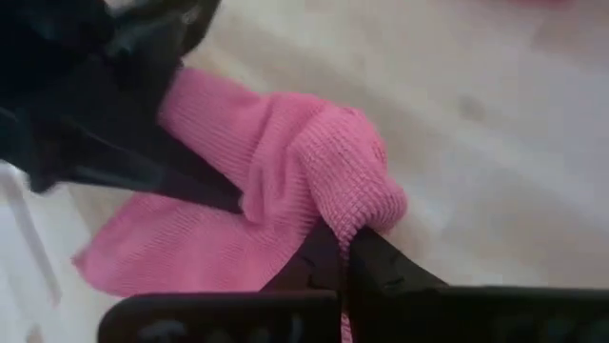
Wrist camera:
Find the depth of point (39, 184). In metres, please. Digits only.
0.113

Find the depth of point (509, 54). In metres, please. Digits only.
0.168

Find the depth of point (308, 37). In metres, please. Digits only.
0.223

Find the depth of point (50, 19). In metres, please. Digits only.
0.104

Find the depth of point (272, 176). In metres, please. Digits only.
0.123

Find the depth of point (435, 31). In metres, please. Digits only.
0.189

